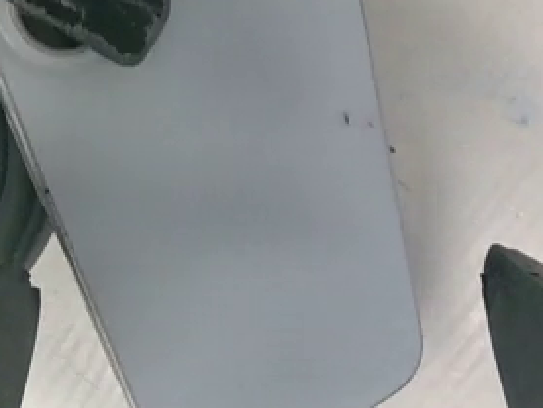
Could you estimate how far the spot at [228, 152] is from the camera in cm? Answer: 14.8 cm.
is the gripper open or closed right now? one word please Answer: open
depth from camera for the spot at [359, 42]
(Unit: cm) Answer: 15.3 cm.
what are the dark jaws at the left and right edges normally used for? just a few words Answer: gripping and holding things
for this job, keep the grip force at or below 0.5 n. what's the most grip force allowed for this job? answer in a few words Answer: 0.5 n
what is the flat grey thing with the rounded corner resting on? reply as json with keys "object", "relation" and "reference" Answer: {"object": "flat grey thing with rounded corner", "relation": "on", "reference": "pale surface"}
